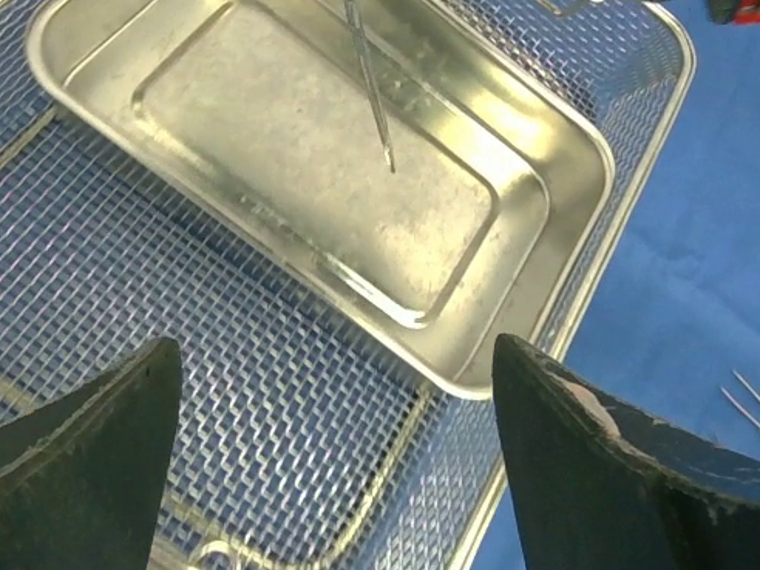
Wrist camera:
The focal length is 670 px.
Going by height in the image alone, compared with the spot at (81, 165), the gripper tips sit lower.
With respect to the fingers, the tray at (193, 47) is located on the left.
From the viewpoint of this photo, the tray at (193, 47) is 31.9 cm away.
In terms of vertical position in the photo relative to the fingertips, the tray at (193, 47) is further up.
